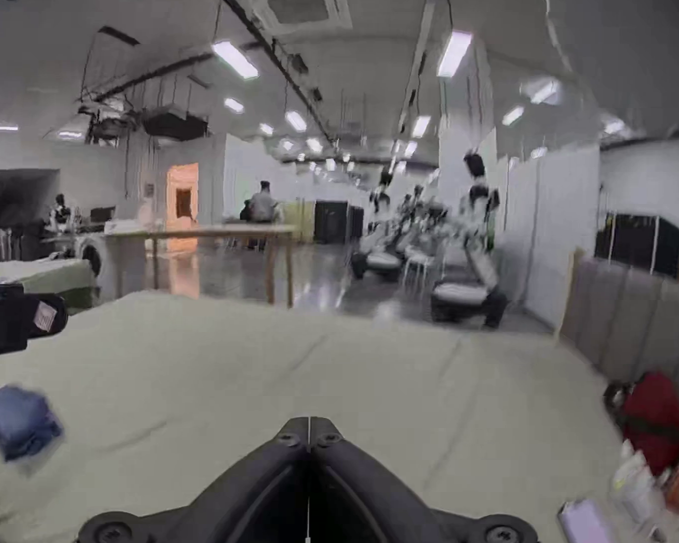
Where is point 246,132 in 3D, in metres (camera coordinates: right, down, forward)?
(-2.746, -4.375, 7.842)

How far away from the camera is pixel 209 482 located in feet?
0.983

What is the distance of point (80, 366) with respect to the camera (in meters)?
0.504

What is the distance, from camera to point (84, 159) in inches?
192.13

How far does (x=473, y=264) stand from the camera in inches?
95.95

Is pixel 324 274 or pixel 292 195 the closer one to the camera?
pixel 324 274

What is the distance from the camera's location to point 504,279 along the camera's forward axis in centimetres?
351.1

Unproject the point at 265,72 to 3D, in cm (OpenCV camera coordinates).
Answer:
(-183.6, -548.8, 640.5)

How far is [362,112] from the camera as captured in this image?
8.089 meters

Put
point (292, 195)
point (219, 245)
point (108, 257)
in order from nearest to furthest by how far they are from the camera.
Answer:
point (108, 257), point (219, 245), point (292, 195)

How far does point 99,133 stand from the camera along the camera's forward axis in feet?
16.828

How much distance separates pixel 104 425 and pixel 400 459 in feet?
1.771

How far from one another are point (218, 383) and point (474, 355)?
29.37 inches

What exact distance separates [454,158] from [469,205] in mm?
3739

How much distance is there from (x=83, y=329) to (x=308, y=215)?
7794 millimetres

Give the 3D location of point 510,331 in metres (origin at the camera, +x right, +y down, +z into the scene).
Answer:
(1.625, 0.519, 2.346)

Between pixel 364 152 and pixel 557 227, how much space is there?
6.915 meters

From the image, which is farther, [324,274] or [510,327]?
[324,274]

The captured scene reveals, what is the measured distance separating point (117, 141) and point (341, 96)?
680.1 centimetres

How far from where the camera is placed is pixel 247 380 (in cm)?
59.1

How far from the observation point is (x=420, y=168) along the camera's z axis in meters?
7.965

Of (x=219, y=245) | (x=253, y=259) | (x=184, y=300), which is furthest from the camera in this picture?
(x=219, y=245)

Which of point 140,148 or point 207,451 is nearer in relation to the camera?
point 207,451
